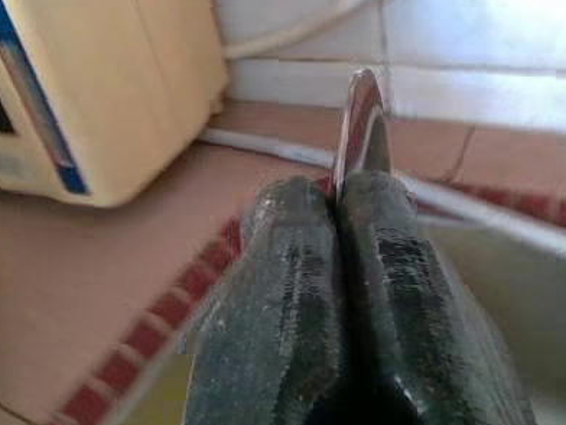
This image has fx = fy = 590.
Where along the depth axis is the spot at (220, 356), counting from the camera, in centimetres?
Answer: 6.1 centimetres
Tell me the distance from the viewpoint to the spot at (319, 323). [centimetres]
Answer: 6.2 centimetres
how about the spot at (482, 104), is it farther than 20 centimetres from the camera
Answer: Yes
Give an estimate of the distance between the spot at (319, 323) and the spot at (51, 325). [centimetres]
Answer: 26.2 centimetres
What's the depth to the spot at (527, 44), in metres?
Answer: 0.320 metres
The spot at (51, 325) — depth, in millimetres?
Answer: 291 millimetres
